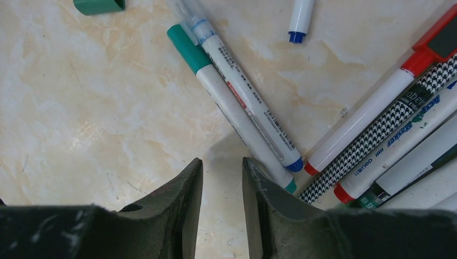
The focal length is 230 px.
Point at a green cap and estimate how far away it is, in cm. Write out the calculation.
Position in the image: (192, 53)
Edge pixels: (173, 26), (202, 67)
Apparent size = √((202 − 173)² + (67 − 26)²) = 50 px
Actual size ≈ 3.0 cm
Depth = focal length × actual size ÷ apparent size = 230 × 3.0 ÷ 50 = 13.8 cm
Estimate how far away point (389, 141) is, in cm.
12.2
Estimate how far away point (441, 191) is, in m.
0.118
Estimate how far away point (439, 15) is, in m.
0.112
